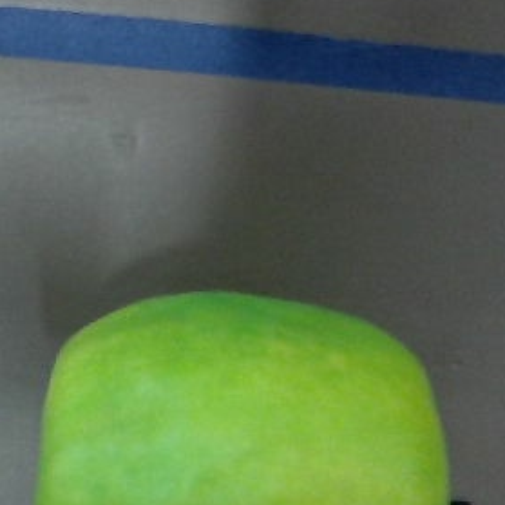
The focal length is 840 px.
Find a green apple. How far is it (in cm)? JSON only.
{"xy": [243, 495], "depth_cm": 12.2}
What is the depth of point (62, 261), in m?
0.182
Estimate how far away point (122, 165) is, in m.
0.177
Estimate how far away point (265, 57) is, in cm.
17.1
